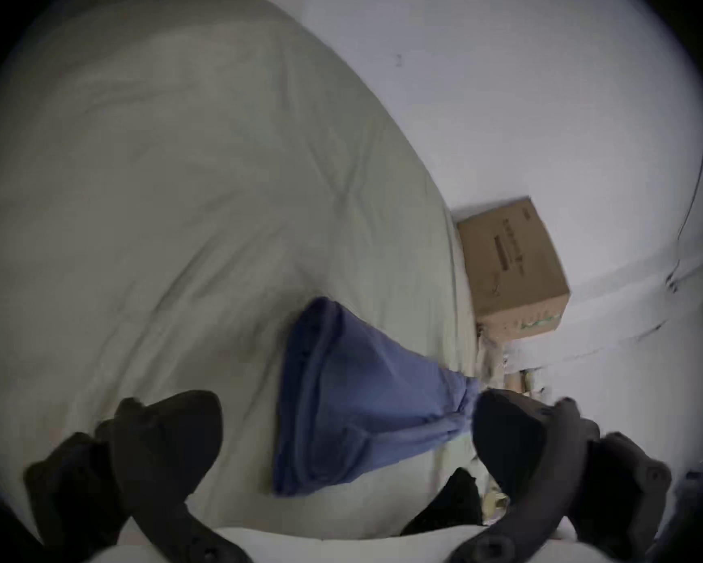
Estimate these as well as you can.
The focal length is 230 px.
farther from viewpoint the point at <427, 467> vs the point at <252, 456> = point at <427, 467>
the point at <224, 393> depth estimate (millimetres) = 112
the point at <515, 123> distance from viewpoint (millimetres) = 681
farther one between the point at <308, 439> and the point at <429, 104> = point at <429, 104>
